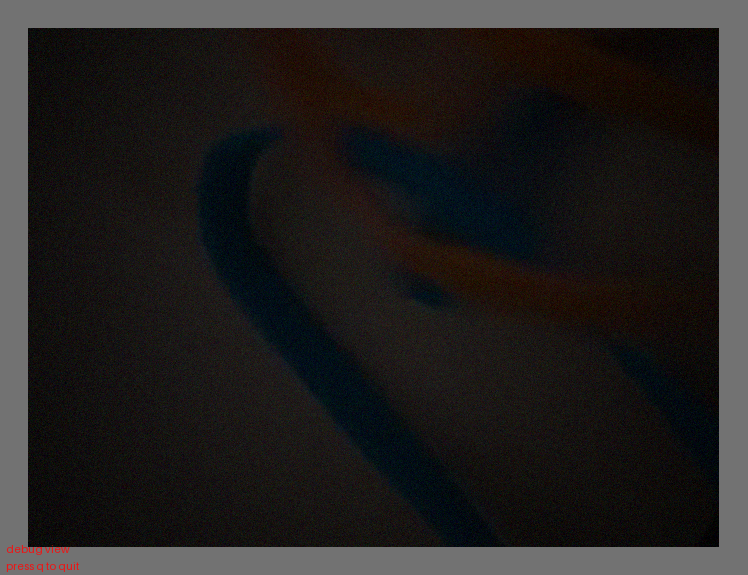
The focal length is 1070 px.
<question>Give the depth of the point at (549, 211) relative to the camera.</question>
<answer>Roughly 11.0 cm from the viewpoint.</answer>
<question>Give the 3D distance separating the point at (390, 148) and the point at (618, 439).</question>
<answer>My estimate is 3.8 cm.</answer>
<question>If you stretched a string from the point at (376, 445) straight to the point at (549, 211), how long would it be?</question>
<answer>Best guess: 3.2 cm.</answer>
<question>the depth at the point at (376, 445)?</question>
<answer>That's 11.9 cm.</answer>
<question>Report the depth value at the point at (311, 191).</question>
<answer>The point at (311, 191) sits about 12.1 cm away.</answer>
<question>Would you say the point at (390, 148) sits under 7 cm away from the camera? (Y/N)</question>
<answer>N.</answer>
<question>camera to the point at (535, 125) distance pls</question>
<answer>The point at (535, 125) sits about 10.9 cm away.</answer>
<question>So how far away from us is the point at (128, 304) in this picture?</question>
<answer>Looks like 13.3 cm.</answer>
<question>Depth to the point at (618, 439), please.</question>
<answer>That's 10.9 cm.</answer>
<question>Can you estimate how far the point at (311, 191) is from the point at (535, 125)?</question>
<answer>2.6 cm</answer>
